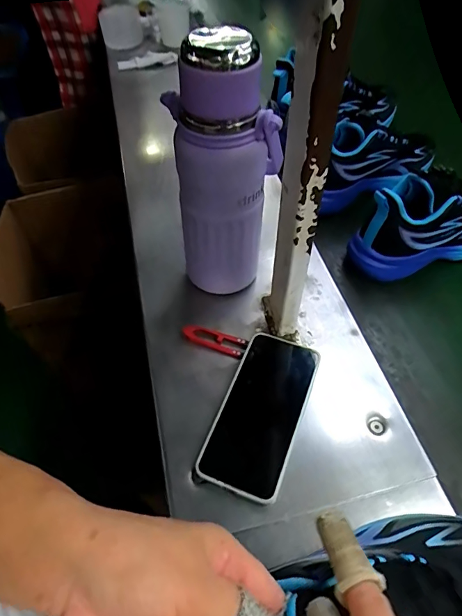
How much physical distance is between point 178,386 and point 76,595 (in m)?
0.251

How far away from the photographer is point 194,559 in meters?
0.193

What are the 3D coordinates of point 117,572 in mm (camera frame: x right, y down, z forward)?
(-50, 116, 181)

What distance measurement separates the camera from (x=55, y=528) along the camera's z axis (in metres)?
0.193

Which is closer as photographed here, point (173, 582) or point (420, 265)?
point (173, 582)

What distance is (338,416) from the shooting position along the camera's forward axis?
404 millimetres

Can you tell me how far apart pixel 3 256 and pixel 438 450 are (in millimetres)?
1266

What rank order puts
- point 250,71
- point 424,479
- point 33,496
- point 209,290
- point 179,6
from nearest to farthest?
1. point 33,496
2. point 250,71
3. point 424,479
4. point 209,290
5. point 179,6

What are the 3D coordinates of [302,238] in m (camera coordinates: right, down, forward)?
(0.059, -0.058, 0.344)

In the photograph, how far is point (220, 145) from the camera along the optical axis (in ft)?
1.179

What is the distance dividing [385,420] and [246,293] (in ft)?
0.696

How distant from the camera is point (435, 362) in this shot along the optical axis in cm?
47.4

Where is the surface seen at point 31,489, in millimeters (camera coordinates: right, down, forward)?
(-97, 89, 202)

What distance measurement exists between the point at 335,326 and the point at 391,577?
10.42 inches

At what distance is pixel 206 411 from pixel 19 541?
8.99 inches

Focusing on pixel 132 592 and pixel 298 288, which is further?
pixel 298 288

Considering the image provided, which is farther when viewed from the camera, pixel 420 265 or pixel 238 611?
pixel 420 265

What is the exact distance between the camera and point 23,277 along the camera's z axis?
1370 millimetres

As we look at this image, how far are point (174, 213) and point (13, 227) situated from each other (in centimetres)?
77.7

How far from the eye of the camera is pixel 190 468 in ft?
1.232

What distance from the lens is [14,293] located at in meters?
1.436

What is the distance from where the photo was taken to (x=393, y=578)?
9.86 inches

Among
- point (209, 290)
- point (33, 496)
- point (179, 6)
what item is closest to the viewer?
point (33, 496)
